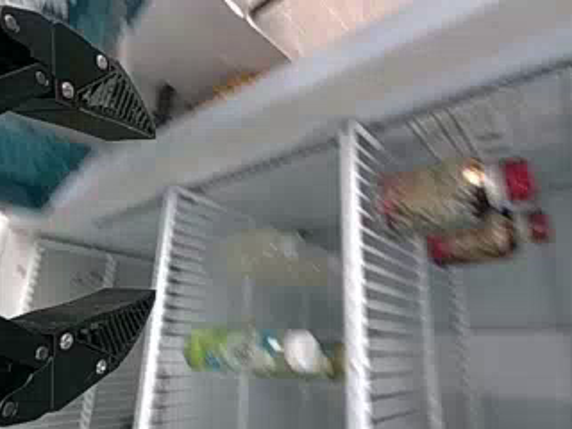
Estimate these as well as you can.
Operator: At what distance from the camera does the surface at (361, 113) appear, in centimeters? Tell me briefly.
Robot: It's roughly 38.1 cm from the lens.
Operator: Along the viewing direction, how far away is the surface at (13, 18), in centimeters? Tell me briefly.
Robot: Approximately 10.0 cm.
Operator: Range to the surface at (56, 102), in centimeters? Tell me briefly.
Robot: 11.8 cm from the camera.
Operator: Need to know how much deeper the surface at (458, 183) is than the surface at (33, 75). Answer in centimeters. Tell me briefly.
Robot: Around 21.6 cm deeper.
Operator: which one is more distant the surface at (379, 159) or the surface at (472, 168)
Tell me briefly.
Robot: It's the surface at (379, 159).
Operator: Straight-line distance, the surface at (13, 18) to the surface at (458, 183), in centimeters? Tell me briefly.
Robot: Around 31.2 cm, point to point.
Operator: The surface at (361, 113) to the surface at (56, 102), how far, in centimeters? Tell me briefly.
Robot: roughly 30.7 cm
